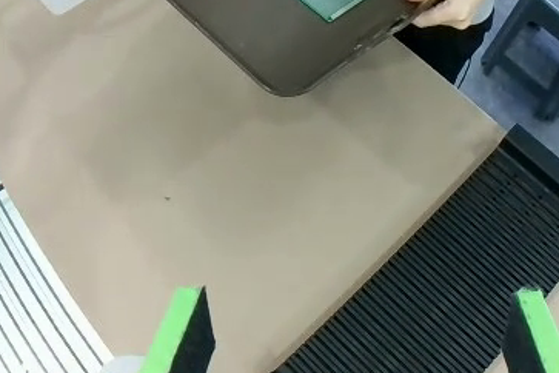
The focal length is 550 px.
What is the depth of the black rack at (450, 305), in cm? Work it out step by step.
Actual size ≈ 18.0 cm
Edge pixels: (390, 257), (493, 360)
Apparent size = √((493 − 390)² + (360 − 257)²) = 146 px
Distance from the camera = focal length × actual size ÷ apparent size = 550 × 18.0 ÷ 146 = 67.8 cm
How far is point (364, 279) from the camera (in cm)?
67.8
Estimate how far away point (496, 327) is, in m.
0.64
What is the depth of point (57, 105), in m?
0.77
